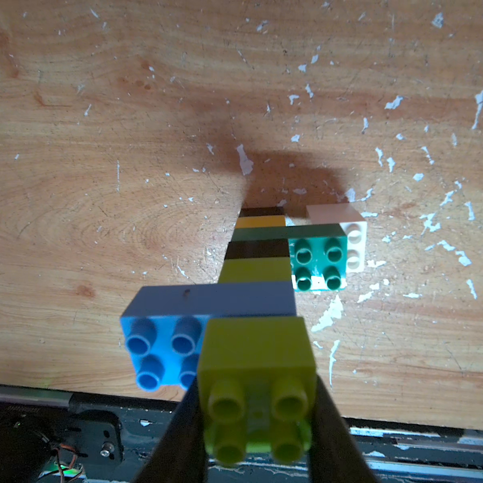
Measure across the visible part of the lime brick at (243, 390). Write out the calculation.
Physical size ≈ 2.7 cm
Edge pixels: (198, 391), (315, 389)
Size in pixels = √((315 - 198)² + (391 - 389)²) = 117 px
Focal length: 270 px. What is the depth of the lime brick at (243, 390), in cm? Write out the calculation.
Depth = focal length · physical size / size in pixels = 270 · 2.7 / 117 = 6.2 cm
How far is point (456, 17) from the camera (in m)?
0.154
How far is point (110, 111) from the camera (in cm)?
18.2
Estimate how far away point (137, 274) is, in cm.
22.5
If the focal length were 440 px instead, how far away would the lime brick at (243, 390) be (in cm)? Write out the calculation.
Depth = focal length · physical size / size in pixels = 440 · 2.7 / 117 = 10.2 cm
